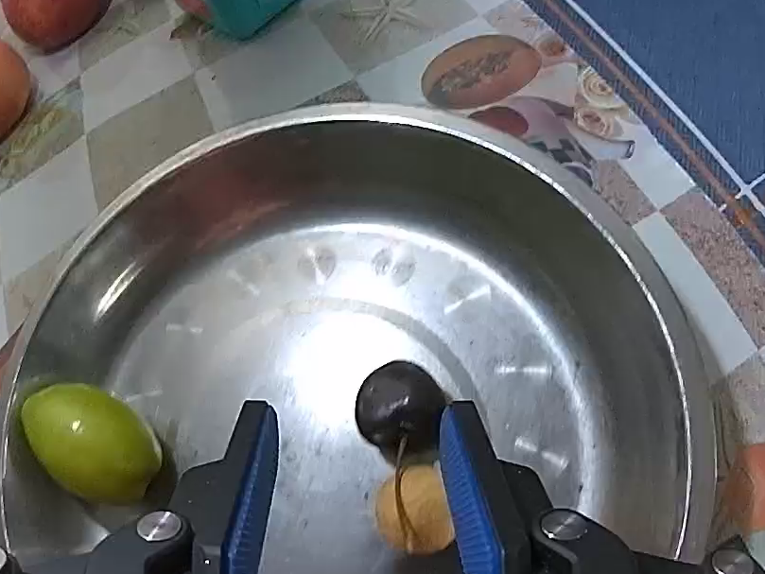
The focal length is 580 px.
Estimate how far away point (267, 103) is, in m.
0.258
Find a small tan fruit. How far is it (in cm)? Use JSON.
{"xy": [412, 509], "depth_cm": 14.8}
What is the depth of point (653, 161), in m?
0.195
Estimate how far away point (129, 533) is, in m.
0.074
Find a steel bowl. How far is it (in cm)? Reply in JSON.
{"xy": [669, 337], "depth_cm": 13.9}
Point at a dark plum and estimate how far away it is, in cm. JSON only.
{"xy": [397, 404], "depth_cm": 16.3}
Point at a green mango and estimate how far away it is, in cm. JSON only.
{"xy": [90, 455], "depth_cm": 17.0}
